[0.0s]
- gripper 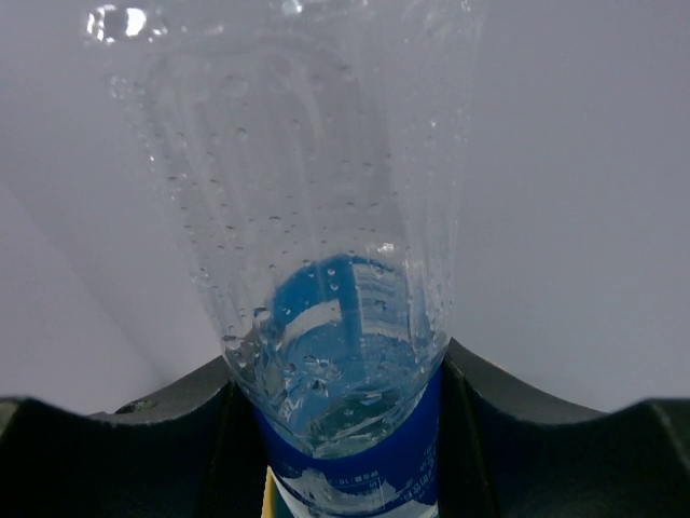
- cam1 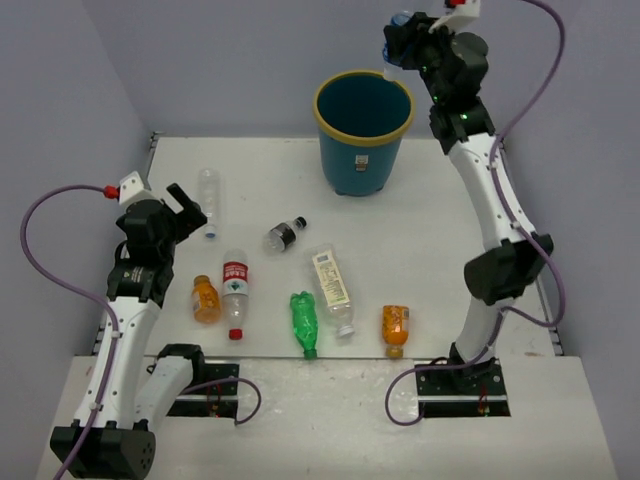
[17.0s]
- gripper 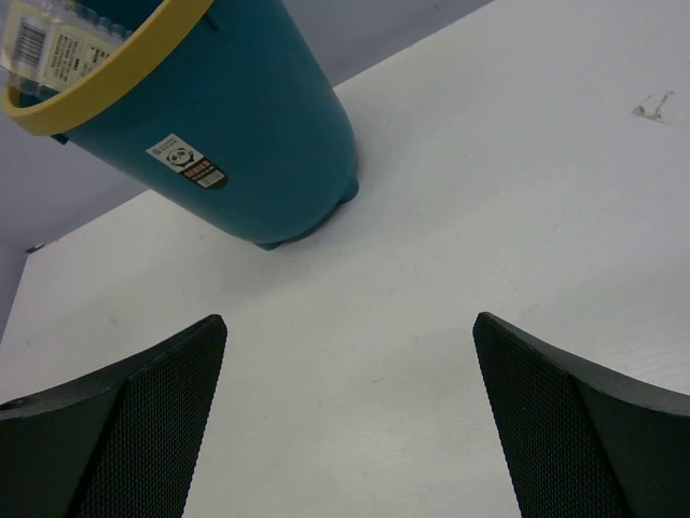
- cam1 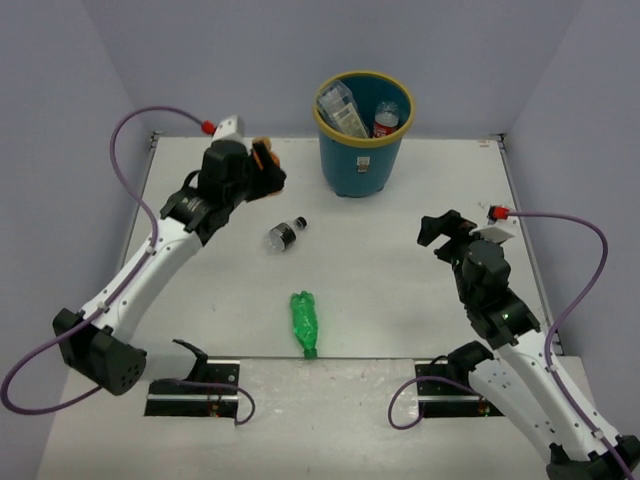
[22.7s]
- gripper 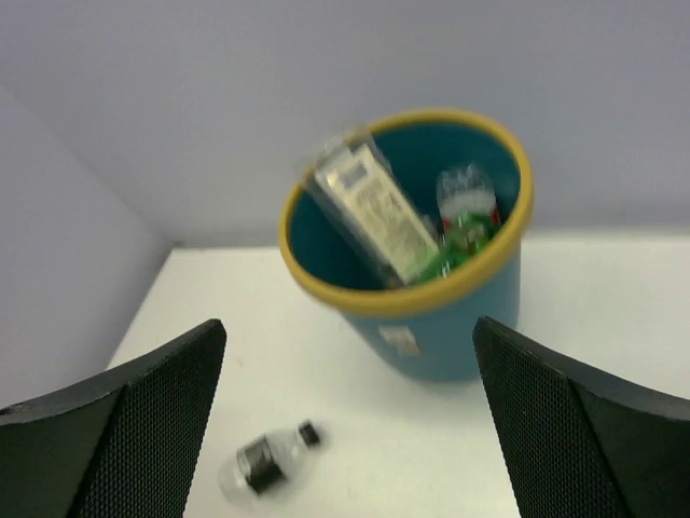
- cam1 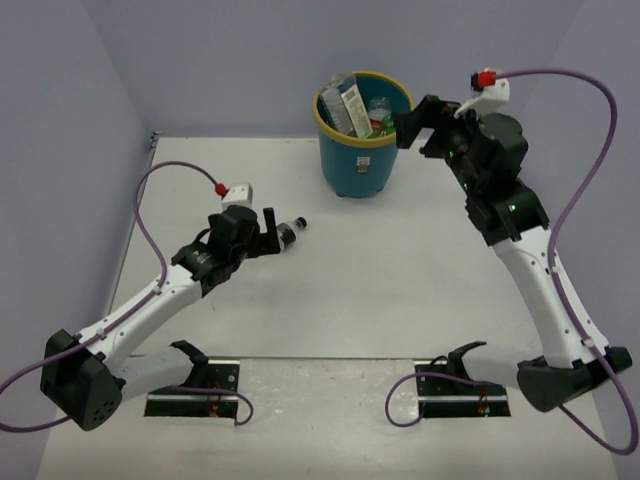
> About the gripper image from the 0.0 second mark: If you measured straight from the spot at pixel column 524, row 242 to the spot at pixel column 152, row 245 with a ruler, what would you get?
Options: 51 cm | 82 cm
51 cm
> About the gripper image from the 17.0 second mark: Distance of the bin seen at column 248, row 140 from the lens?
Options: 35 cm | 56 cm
35 cm
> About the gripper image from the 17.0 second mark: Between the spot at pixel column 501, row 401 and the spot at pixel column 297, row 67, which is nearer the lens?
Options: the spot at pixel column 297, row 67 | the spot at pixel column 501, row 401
the spot at pixel column 501, row 401
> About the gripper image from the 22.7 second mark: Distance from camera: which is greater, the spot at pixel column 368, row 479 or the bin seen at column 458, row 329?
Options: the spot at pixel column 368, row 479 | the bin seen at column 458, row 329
the spot at pixel column 368, row 479
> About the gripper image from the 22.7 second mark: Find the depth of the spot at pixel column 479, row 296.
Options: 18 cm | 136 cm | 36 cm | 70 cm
36 cm
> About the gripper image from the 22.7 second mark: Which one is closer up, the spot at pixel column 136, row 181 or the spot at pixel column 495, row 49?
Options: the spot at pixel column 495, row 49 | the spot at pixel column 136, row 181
the spot at pixel column 495, row 49
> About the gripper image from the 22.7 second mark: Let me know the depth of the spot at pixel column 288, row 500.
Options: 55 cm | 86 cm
55 cm
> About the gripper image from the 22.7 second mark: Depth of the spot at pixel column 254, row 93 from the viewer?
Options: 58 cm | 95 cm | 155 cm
58 cm
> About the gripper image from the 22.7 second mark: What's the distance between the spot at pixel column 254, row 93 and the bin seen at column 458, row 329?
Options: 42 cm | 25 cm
42 cm
